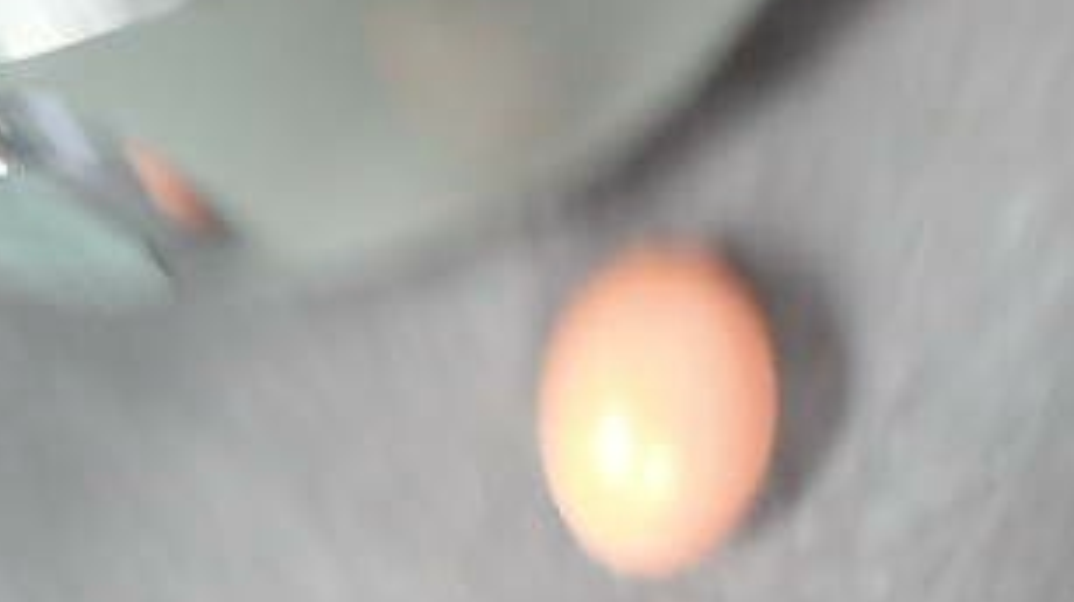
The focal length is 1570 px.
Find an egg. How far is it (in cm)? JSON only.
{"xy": [659, 379], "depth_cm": 27.4}
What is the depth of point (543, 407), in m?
0.289
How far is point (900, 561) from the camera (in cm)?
29.3
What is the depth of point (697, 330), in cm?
27.7
